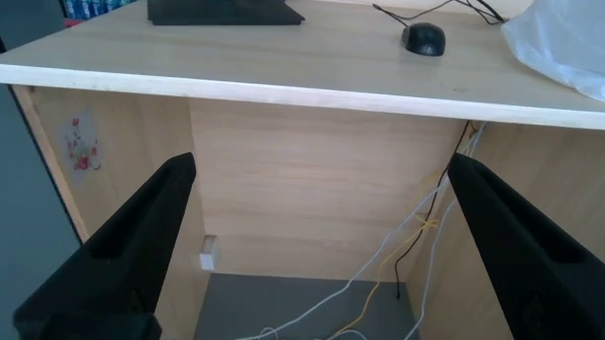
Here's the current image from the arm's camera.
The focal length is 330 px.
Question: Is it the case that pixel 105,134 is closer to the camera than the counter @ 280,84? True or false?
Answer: False.

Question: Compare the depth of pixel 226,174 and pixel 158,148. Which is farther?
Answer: Pixel 226,174 is the farther one.

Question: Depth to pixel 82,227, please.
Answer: Estimated at 49.8 centimetres.

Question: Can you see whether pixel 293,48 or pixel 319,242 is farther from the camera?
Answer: Pixel 319,242 is deeper.

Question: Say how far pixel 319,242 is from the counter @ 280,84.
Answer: 89.8 centimetres

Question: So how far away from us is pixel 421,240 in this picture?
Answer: I'd estimate 109.5 centimetres.

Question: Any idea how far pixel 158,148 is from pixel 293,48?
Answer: Looks like 38.2 centimetres.

